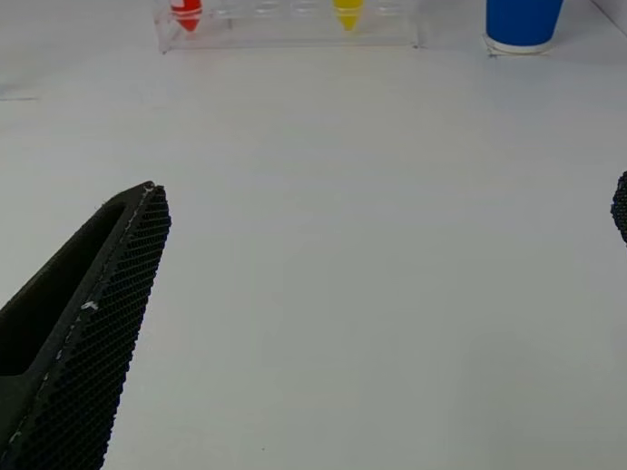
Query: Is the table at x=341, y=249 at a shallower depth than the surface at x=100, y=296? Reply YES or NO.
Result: NO.
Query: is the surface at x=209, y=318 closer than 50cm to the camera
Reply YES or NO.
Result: YES.
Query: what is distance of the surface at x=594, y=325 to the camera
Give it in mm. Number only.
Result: 270
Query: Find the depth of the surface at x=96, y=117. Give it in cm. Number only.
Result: 45.2
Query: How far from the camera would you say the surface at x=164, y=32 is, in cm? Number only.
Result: 54.0
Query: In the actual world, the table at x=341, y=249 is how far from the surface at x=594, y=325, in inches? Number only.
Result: 5.2
